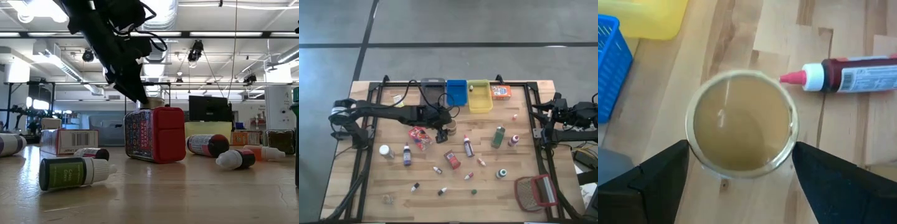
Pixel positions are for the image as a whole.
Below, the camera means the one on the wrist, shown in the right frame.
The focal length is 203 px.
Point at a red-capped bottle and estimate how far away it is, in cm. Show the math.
Position in the image: (859, 73)
Opposite edges: (847, 58), (851, 92)
Apparent span = sqrt((851 - 847)^2 + (92 - 58)^2) = 34 px
Real span: about 3.2 cm
Depth = focal length * real span / apparent span = 203 * 3.2 / 34 = 19.1 cm
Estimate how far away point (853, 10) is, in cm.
23.6
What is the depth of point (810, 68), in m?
0.193
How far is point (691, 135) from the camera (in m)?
0.098
